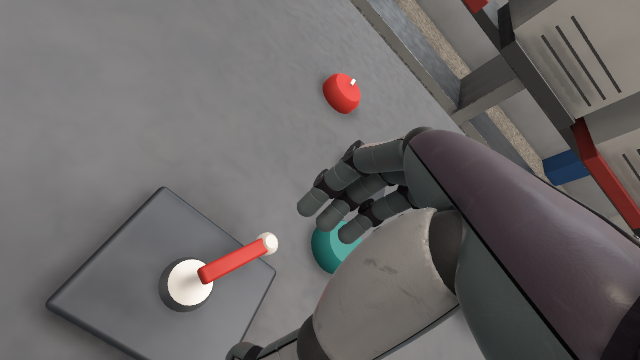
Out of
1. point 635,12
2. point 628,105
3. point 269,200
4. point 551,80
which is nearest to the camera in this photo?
point 269,200

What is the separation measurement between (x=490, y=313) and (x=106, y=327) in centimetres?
25.8

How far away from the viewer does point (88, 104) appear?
0.296m

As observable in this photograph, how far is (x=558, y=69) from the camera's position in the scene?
161.0cm

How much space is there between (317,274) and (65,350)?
0.773ft

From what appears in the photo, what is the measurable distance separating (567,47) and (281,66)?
66.59 inches

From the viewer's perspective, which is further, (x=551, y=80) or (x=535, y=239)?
(x=551, y=80)

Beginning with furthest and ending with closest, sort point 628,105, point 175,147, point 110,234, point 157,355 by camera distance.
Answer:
1. point 628,105
2. point 175,147
3. point 110,234
4. point 157,355

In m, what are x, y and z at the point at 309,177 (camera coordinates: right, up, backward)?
(-0.014, 0.003, -0.435)

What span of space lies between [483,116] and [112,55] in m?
2.677

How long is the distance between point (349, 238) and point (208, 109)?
9.98 inches

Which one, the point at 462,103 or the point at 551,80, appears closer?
the point at 551,80

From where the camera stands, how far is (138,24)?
1.188 feet

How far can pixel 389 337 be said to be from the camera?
0.085m

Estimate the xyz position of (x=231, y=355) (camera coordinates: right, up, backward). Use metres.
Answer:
(-0.040, -0.080, -0.146)

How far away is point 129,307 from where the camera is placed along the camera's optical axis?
23.8cm

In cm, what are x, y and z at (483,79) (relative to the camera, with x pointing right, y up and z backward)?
(114.0, 70.1, -223.5)

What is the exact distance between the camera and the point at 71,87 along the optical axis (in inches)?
11.53

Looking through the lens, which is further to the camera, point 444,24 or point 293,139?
point 444,24

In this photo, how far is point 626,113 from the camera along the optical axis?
1.779m

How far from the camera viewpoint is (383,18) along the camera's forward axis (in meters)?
2.029

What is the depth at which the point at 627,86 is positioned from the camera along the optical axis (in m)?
1.557

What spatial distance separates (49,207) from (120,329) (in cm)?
11.1
